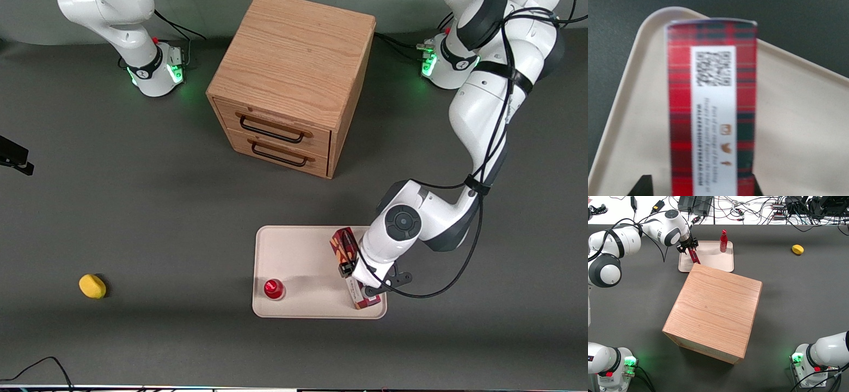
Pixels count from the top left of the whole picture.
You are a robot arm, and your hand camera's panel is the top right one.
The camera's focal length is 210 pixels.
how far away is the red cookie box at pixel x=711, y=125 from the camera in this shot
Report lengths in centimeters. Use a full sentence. The z-distance from the camera to the red cookie box at pixel x=711, y=125 is 9.8 centimeters.
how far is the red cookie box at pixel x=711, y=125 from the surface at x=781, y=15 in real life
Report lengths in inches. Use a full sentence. In the real scene, the surface at x=781, y=15 and the red cookie box at pixel x=711, y=125 are separated by 6.4 inches, point to point.
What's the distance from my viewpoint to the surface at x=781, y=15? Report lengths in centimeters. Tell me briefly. The surface at x=781, y=15 is at a depth of 21.5 centimeters.
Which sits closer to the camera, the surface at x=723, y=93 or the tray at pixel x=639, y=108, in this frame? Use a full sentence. Comparing the surface at x=723, y=93 with the tray at pixel x=639, y=108, the nearer to the camera is the surface at x=723, y=93.
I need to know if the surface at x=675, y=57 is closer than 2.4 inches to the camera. No.
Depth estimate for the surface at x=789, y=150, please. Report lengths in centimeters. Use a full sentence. Measured from the camera, the surface at x=789, y=150 is 21.5 centimeters away.
